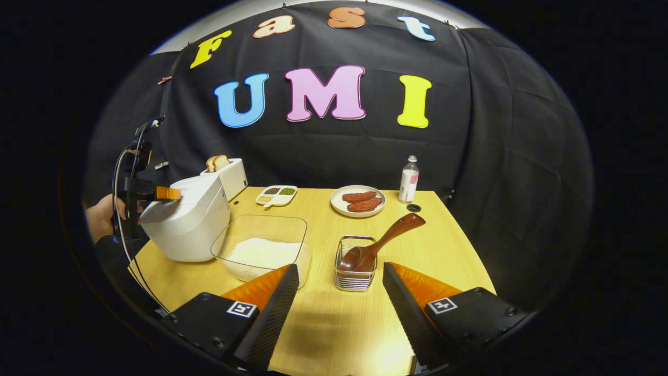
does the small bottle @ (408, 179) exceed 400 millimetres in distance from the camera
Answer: Yes
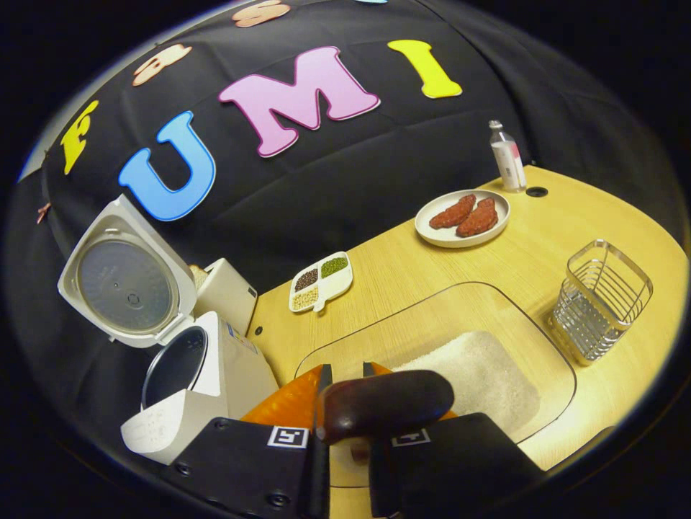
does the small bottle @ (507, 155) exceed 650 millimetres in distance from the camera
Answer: No
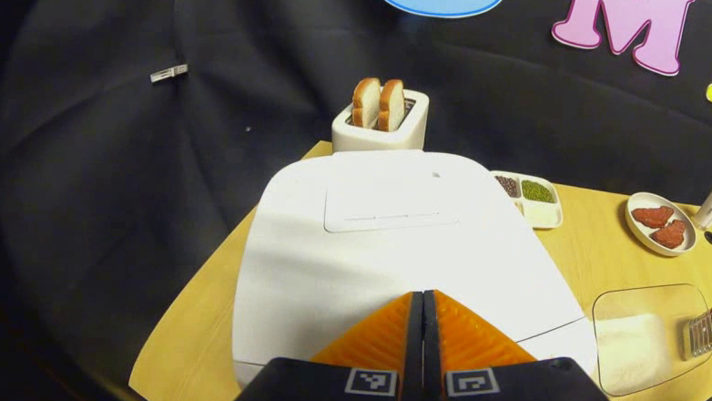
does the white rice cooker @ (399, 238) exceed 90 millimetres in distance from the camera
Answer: Yes
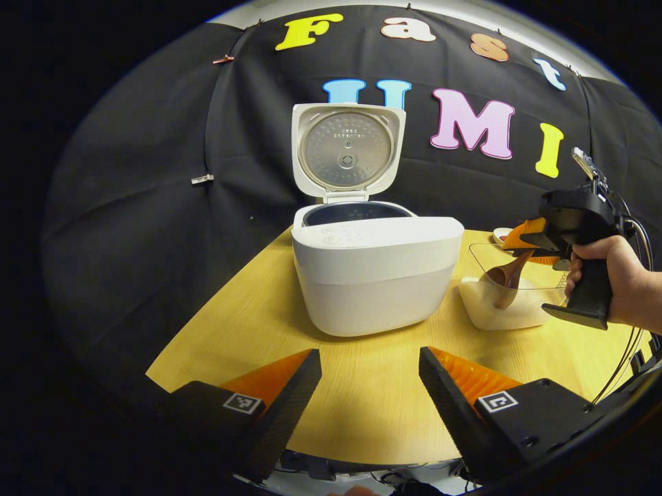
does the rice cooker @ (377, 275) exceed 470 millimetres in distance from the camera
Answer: No
